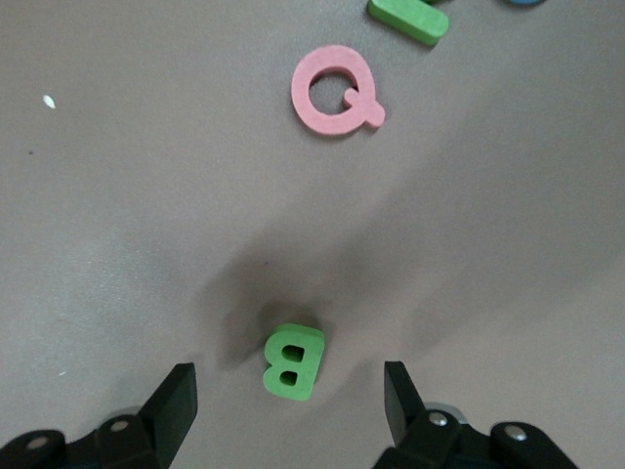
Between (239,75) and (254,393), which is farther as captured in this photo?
(254,393)

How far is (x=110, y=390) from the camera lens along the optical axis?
168 millimetres

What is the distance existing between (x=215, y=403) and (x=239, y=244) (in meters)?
0.075

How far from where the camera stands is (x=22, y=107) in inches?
5.74

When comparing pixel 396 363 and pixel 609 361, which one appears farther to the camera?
pixel 609 361

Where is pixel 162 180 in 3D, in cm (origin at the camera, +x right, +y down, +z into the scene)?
(-6.2, -2.3, 15.3)

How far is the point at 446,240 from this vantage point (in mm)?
162

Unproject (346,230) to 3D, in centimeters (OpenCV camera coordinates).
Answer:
(1.3, -0.2, 15.9)

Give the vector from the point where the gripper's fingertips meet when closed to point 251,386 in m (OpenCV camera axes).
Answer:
(-0.018, 0.008, 0.007)

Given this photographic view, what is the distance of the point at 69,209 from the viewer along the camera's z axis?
15.3 centimetres

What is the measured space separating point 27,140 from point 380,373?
177 millimetres

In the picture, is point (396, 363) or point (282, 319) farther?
point (282, 319)

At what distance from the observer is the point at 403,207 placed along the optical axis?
0.520ft

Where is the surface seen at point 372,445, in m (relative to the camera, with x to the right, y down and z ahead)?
(0.028, 0.100, 0.179)

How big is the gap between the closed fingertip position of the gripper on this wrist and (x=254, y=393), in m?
0.022

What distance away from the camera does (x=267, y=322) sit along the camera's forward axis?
0.542ft

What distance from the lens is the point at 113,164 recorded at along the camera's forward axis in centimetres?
15.1

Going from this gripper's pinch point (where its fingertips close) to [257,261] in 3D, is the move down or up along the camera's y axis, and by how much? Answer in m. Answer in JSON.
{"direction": "up", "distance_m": 0.049}

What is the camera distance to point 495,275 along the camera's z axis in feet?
0.543

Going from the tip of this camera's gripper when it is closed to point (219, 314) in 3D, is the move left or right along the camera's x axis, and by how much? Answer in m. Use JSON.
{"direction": "left", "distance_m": 0.031}

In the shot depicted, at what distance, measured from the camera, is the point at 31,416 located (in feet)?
0.555

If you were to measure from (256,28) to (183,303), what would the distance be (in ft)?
0.378

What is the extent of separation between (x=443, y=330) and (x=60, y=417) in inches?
7.01

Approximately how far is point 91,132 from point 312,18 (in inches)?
3.83

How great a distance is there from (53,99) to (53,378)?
119mm
